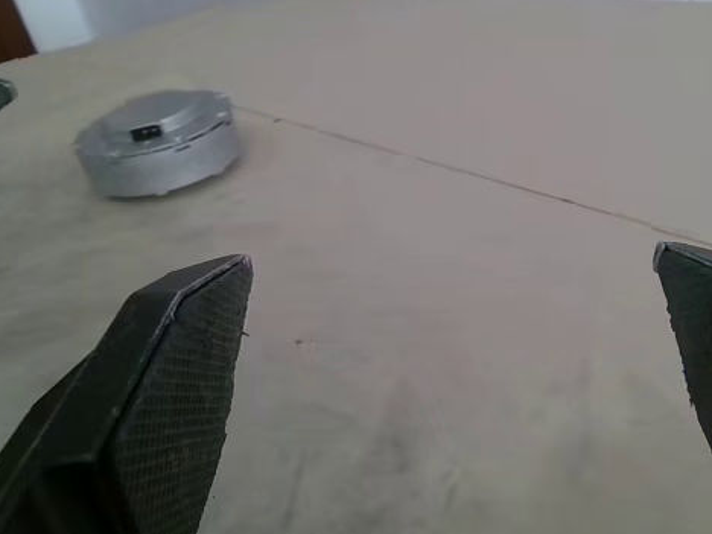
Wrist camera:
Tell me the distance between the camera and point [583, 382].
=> From the look of it, point [583, 382] is 7.1 inches from the camera.
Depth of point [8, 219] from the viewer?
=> From the lens, point [8, 219] is about 14.3 inches away.
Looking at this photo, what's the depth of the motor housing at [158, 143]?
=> The motor housing at [158, 143] is at a depth of 13.0 inches.
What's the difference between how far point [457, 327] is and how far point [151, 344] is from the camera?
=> From the viewpoint, point [457, 327] is farther than point [151, 344] by approximately 5.6 inches.
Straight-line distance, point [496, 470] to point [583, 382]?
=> Between point [496, 470] and point [583, 382], the distance is 1.6 inches.
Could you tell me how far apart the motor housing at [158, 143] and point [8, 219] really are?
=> The motor housing at [158, 143] and point [8, 219] sit about 4.3 inches from each other.
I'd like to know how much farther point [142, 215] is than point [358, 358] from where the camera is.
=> Taking point [358, 358] as the reference, point [142, 215] is farther away by 5.0 inches.
